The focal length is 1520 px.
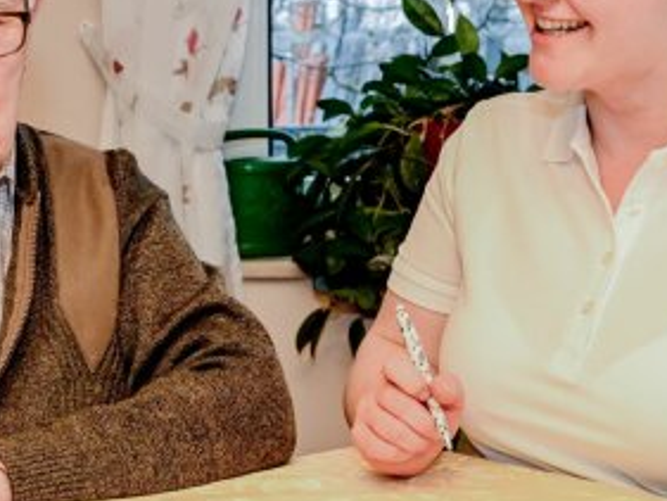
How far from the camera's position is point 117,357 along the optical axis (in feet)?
5.54

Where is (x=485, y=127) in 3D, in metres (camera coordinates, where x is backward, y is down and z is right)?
(-1.83, -0.15, 0.18)

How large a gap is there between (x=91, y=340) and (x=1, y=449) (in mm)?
256

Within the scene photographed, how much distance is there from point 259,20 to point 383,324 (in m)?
1.68

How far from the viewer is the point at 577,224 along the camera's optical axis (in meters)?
1.67

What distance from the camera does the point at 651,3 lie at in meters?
1.63

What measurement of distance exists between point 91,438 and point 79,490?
0.18ft

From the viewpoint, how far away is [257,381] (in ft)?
5.29

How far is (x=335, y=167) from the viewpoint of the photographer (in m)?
3.07

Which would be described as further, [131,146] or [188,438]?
[131,146]

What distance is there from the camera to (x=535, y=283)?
5.48 ft

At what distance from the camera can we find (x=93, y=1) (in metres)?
3.09

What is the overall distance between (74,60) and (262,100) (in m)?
0.49

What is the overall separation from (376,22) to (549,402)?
194 centimetres

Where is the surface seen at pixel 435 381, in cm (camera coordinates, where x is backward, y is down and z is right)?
(-153, 13, 10)

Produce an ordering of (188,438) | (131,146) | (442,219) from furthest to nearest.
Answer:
(131,146)
(442,219)
(188,438)

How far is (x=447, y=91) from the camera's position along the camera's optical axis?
3.06m

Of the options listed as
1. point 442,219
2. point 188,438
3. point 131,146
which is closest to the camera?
point 188,438

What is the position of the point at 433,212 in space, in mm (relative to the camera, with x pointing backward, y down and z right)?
(-1823, -45, 119)

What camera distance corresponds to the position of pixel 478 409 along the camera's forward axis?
168 cm

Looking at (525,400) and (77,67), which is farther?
(77,67)

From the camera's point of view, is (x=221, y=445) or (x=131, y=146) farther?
(x=131, y=146)

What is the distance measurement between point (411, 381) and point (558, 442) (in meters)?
0.19
